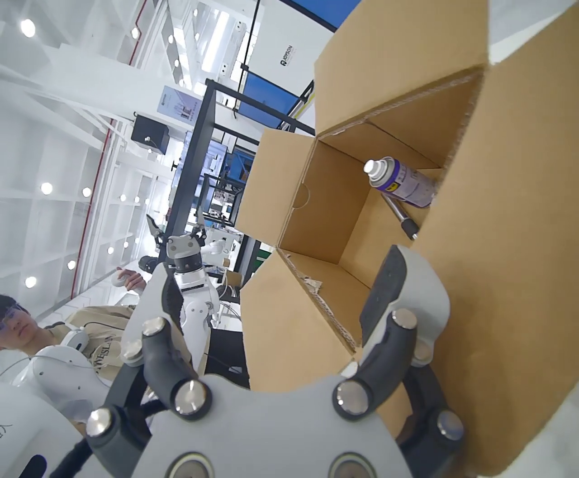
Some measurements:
Prompt: Has the spray can at pixel column 398, row 180 got more than 39 cm of space between it and the camera? Yes or no?
Response: no

Prompt: In this photo, does the rod at pixel column 400, row 216 lie less than 20 cm from the point the shot was taken from? Yes or no?
Response: no

Prompt: If you stretched a string from the rod at pixel column 400, row 216 straight to the point at column 122, row 112, how long would it be, in cm?
Response: 424.4 cm

Prompt: I need to know: is the point at column 91, row 98 over 700 cm from the camera? Yes or no?
Response: no

Prompt: What's the distance from my viewpoint to the point at column 416, row 255, in cm?
Response: 9.2 cm

Prompt: distance from camera to the point at column 77, row 152, in cm?
Response: 410.2 cm

Prompt: How far away from the viewer does the point at column 122, row 112 sit, in cm?
Response: 309.0 cm

Prompt: what is distance of the point at column 366, row 46 to the camera
Answer in cm.
Response: 22.8 cm

